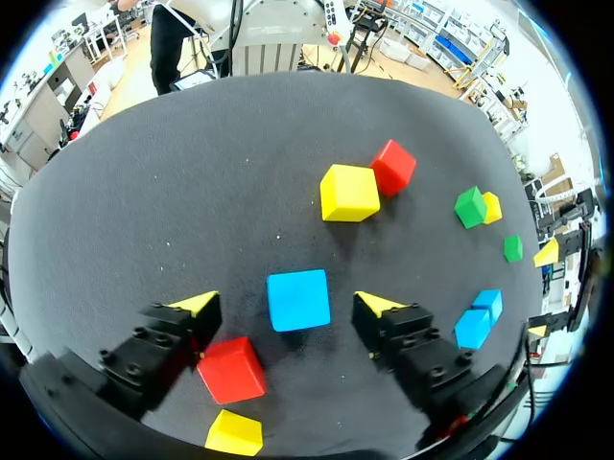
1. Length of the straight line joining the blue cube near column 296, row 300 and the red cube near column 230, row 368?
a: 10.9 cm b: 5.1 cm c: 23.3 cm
b
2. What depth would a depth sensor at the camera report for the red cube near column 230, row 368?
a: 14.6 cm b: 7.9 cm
b
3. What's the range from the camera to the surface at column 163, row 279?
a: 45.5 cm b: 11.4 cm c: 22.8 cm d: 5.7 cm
b
